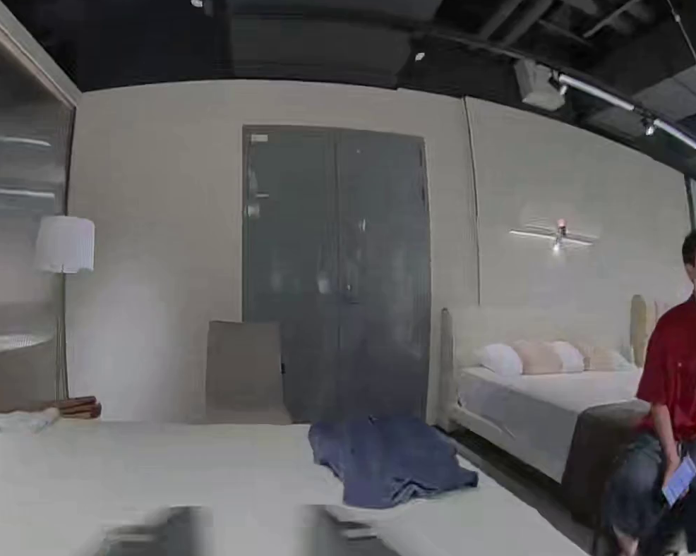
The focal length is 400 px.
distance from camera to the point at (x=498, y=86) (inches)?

137.3 inches

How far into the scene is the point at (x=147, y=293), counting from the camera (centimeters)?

259.4 centimeters

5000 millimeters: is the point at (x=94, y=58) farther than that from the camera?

No

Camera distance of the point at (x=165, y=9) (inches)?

110.9 inches

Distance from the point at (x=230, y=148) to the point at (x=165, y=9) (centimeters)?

155.6 centimeters

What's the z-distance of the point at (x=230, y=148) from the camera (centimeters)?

286.8 centimeters

